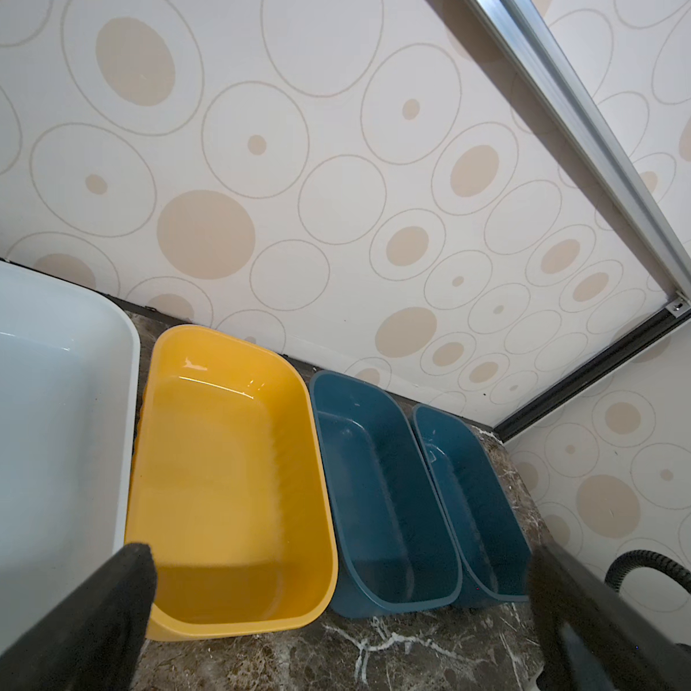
Name the horizontal side of the yellow bin at <228, 509>, as seen in the picture, where the gripper is.
Answer:
right
Would the fingertips overshoot the level of the yellow bin at <228, 509> were the gripper moved 5 inches forward along its axis?
Answer:
nope
